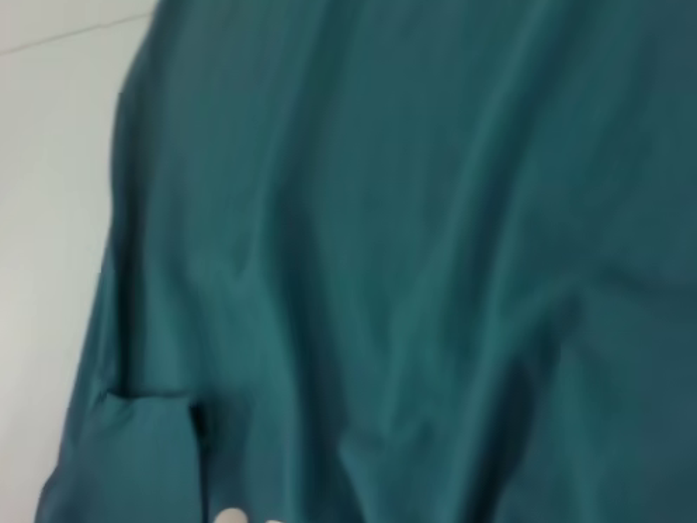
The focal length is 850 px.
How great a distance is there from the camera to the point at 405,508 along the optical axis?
297 mm

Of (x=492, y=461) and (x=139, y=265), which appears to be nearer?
(x=492, y=461)

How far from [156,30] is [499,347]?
1.095 feet

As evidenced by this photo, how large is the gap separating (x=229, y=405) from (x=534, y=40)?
203 millimetres

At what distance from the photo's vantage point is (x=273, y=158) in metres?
0.411

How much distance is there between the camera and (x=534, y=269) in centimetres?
30.1

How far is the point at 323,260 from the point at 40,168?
1.009 feet

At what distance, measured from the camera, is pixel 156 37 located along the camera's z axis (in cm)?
52.4

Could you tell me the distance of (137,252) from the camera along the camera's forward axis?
0.470 metres

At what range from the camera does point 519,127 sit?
1.074ft

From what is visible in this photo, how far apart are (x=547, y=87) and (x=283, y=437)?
6.80 inches

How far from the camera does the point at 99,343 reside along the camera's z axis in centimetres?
45.1

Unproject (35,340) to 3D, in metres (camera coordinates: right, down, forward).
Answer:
(-0.185, 0.047, 0.516)

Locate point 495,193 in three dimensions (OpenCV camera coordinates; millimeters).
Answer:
(56, -26, 323)

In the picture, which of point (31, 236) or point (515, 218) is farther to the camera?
point (31, 236)

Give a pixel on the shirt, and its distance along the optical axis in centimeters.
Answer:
(484, 194), 32.5 centimeters

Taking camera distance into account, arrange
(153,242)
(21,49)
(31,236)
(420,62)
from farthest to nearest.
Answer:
(21,49) > (31,236) > (153,242) > (420,62)

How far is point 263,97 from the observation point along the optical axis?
17.48 inches
